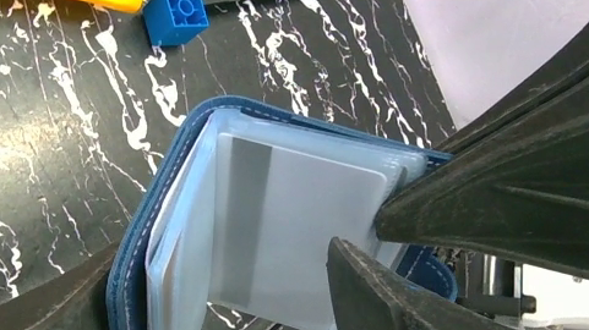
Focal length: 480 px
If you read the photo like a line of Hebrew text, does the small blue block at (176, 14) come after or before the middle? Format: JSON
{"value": "after"}
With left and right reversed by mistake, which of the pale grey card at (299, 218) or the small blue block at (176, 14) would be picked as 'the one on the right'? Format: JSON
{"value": "the small blue block"}
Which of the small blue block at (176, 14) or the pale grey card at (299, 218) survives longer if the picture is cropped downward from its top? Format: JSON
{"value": "the pale grey card"}
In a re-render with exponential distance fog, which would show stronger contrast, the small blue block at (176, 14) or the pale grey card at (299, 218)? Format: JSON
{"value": "the pale grey card"}
